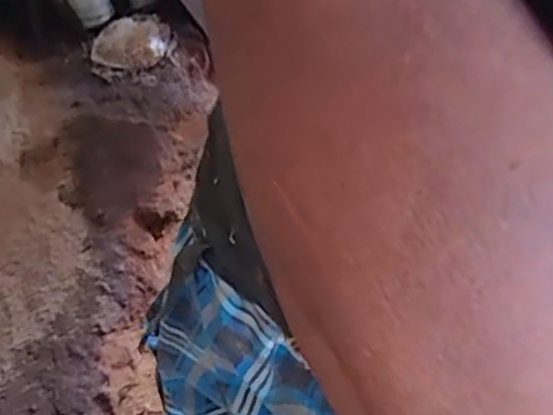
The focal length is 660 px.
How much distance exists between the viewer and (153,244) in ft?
4.656

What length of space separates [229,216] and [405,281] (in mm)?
314

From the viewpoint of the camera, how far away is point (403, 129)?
152mm

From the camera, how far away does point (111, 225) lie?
1385mm

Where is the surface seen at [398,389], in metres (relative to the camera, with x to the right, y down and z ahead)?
(0.032, 0.049, 0.178)

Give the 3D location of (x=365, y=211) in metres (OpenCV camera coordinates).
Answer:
(0.020, 0.001, 0.162)

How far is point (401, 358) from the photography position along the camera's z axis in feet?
0.568

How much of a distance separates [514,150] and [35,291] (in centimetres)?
126.2

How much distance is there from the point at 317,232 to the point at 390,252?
0.019 metres

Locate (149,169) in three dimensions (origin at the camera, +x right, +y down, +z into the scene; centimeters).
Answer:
(-29.1, -8.4, 149.5)

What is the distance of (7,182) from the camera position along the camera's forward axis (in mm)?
1453

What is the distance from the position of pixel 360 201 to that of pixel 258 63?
40 millimetres

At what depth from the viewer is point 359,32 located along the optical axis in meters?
0.144

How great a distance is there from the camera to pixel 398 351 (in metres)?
0.173

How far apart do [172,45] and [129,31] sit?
12.9cm

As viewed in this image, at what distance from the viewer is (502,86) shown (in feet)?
0.483

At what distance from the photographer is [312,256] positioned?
174 millimetres

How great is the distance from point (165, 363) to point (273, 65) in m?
0.593

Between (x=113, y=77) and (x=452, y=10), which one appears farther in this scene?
(x=113, y=77)
